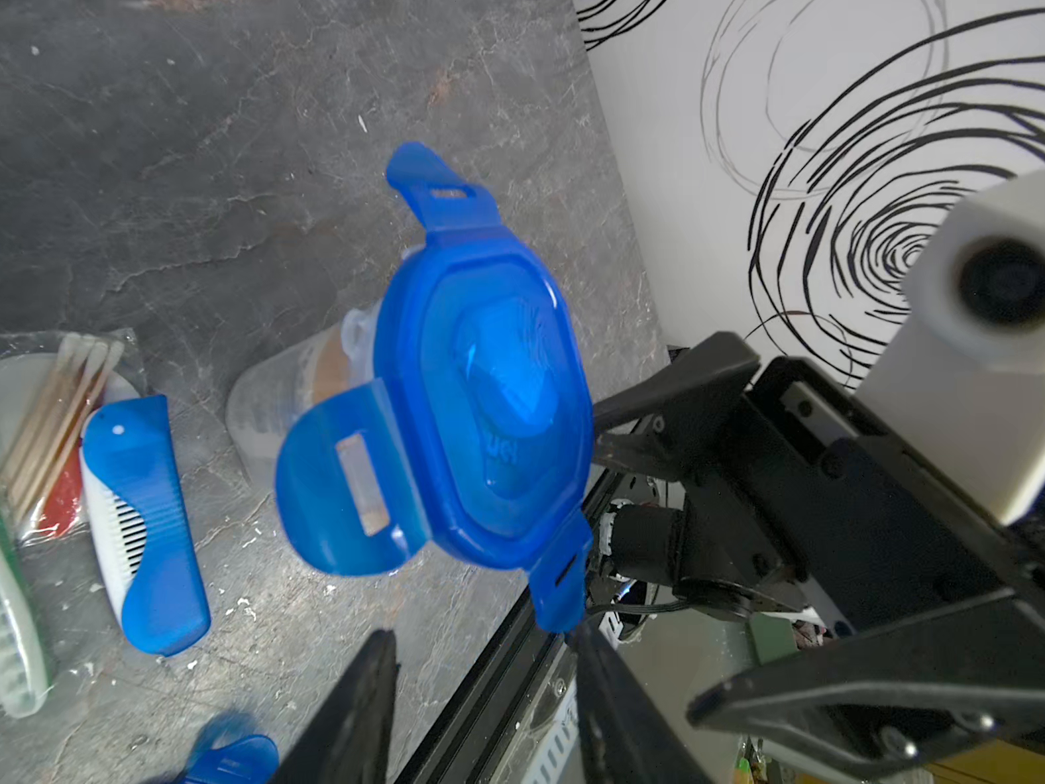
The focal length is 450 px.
Q1. longest dimension the blue folding comb
A: 175 mm
B: 319 mm
C: 96 mm
A1. C

Q2. Say the depth of the blue four-tab lid.
A: 113 mm
B: 186 mm
C: 507 mm
D: 307 mm
A2. A

Q3. Along the viewing direction, how far away is the blue folding comb?
A: 85 mm
B: 173 mm
C: 353 mm
A3. B

Q4. The blue folding comb at (140, 531) from the blue four-tab lid at (476, 329), distance?
A: 159 mm
B: 229 mm
C: 329 mm
D: 111 mm
A4. A

